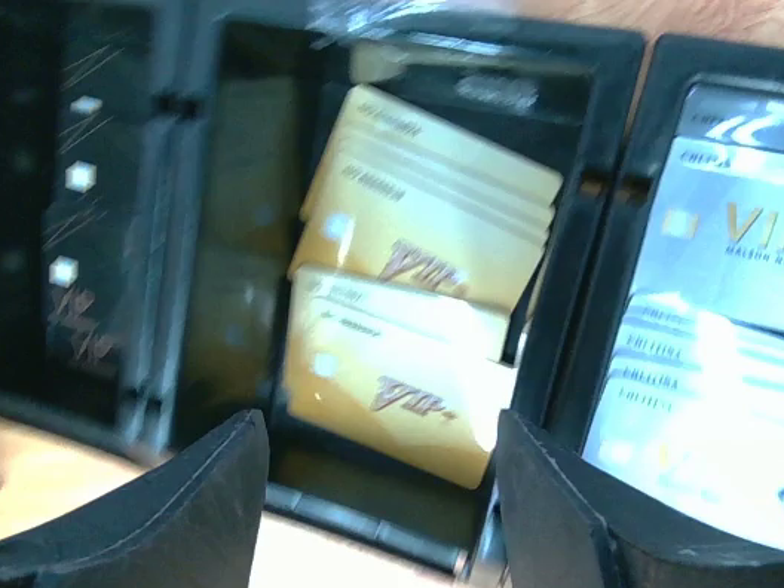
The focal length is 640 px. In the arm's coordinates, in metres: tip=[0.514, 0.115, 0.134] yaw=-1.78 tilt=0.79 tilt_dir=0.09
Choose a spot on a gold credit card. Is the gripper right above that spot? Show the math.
Gold credit card: at (388, 233)
Spot straight below the gripper: (445, 365)
Error right in the image ≈ -0.022 m
Error up in the image ≈ 0.051 m
Image right, in the arm's axes = (cos(yaw), sin(yaw)) = (cos(-1.78), sin(-1.78)) = (-0.208, -0.978)
Image up, in the arm's axes = (-sin(yaw), cos(yaw)) = (0.978, -0.208)
Move = error right × image right + error up × image up = -0.022 × (-0.208, -0.978) + 0.051 × (0.978, -0.208) = (0.054, 0.011) m
Target = tip + move = (0.514, 0.115) + (0.054, 0.011) = (0.568, 0.126) m
Distance to move = √(0.054² + 0.011²) = 0.055 m
Lined up (within 0.02 m)? 0.055 ≥ 0.02, so no
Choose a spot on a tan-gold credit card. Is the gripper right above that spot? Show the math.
Tan-gold credit card: at (392, 389)
Spot straight below the gripper: (445, 365)
Error right in the image ≈ -0.022 m
Error up in the image ≈ -0.011 m
Image right, in the arm's axes = (cos(yaw), sin(yaw)) = (cos(-1.78), sin(-1.78)) = (-0.208, -0.978)
Image up, in the arm's axes = (-sin(yaw), cos(yaw)) = (0.978, -0.208)
Move = error right × image right + error up × image up = -0.022 × (-0.208, -0.978) + (-0.011) × (0.978, -0.208) = (-0.006, 0.024) m
Target = tip + move = (0.514, 0.115) + (-0.006, 0.024) = (0.508, 0.139) m
Distance to move = √((-0.006)² + 0.024²) = 0.025 m
Lined up (within 0.02 m)? 0.025 ≥ 0.02, so no
